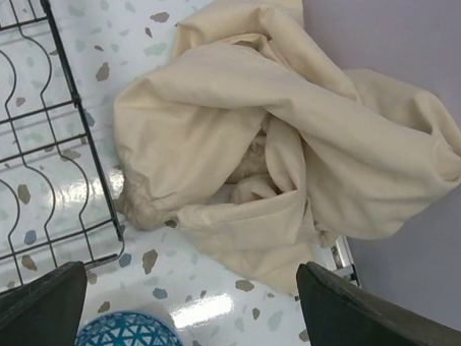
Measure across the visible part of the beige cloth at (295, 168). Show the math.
Physical size ≈ 24.3 cm
Opposite edges: (164, 67), (383, 236)
Size in pixels = √((383 - 164)² + (236 - 67)²) = 277 px
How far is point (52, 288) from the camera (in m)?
0.11
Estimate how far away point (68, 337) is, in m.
0.13
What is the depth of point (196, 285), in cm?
43.4
